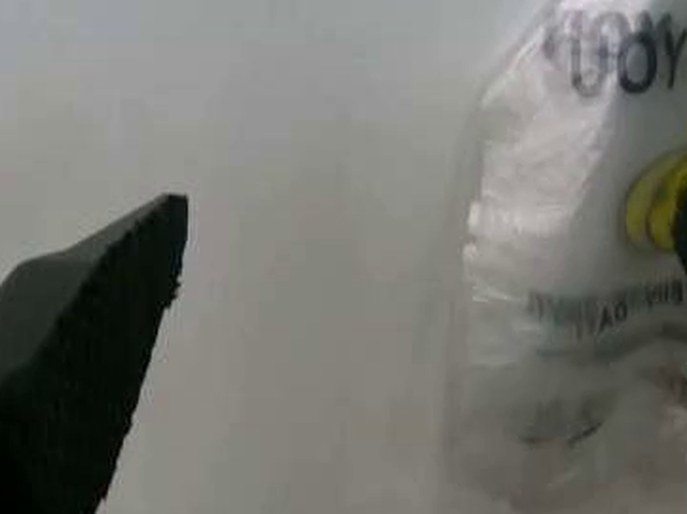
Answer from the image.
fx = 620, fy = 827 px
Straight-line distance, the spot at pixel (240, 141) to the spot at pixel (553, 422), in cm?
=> 27.4 cm
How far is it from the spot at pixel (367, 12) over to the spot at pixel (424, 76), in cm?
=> 5.3 cm
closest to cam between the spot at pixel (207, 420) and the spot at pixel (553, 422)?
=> the spot at pixel (553, 422)
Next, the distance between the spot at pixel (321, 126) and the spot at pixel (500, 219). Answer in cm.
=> 13.8 cm
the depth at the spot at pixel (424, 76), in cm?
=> 43.7 cm
